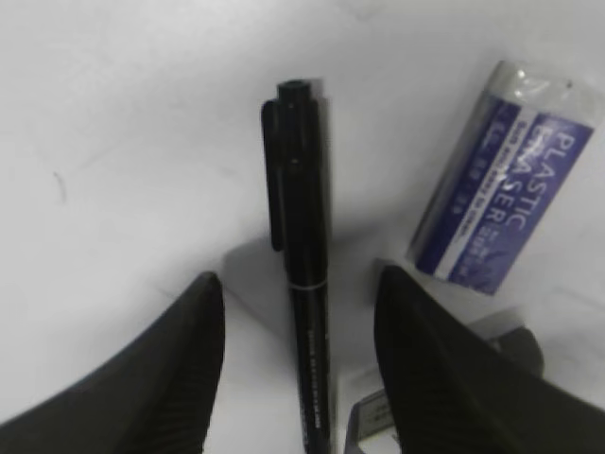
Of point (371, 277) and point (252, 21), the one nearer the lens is point (252, 21).
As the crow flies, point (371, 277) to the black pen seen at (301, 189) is 32 mm.
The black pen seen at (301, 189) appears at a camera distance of 102 mm.
